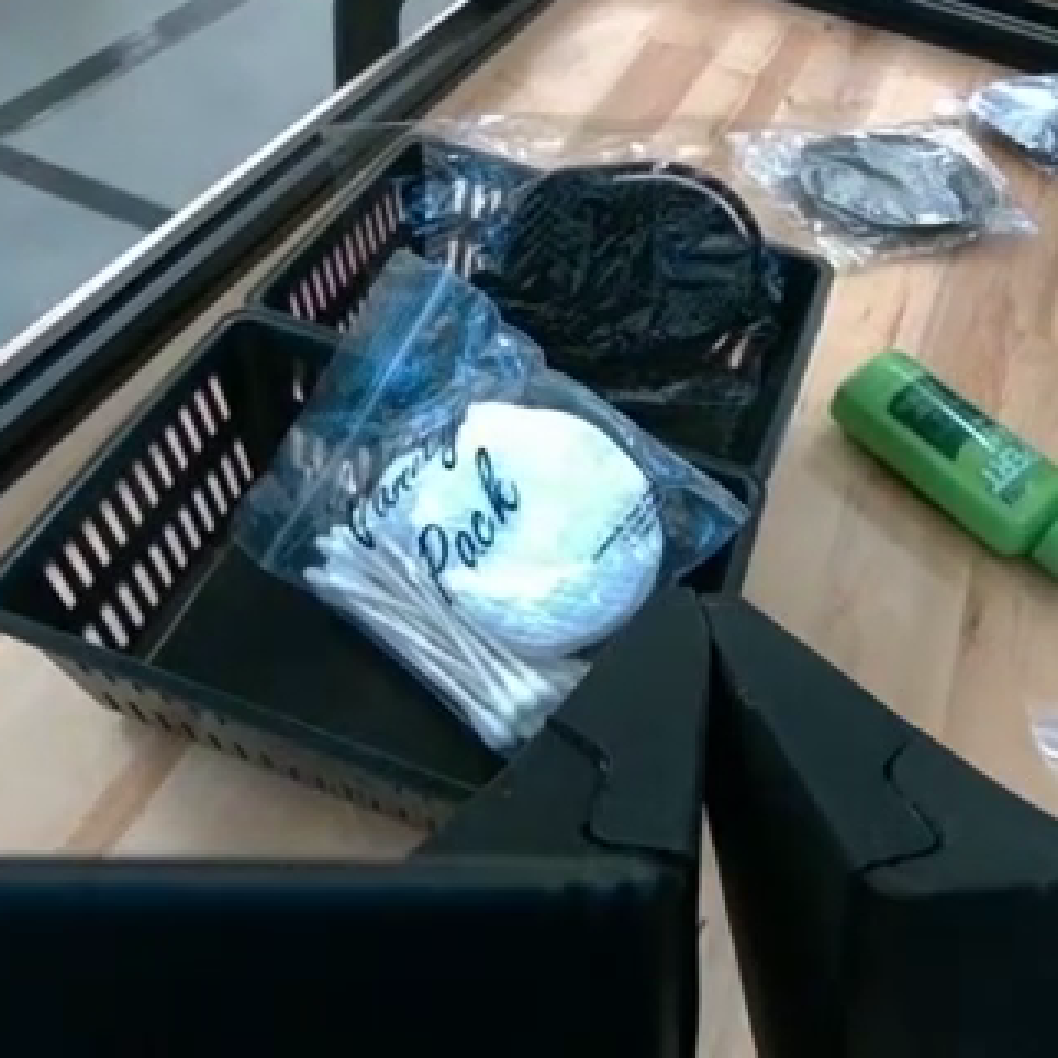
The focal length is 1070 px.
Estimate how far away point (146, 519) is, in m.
0.281
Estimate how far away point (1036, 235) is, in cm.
50.2
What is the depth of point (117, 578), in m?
0.274
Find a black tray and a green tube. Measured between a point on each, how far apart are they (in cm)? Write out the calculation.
Black tray: at (199, 644), depth ≈ 29.0 cm
Green tube: at (980, 476), depth ≈ 34.8 cm
Offset across the image ≈ 23.8 cm
Depth offset = 34.8 - 29.0 = 5.8 cm
Total distance = √(offset across the image² + depth offset²) = √(23.8² + 5.8²) = 24.5 cm
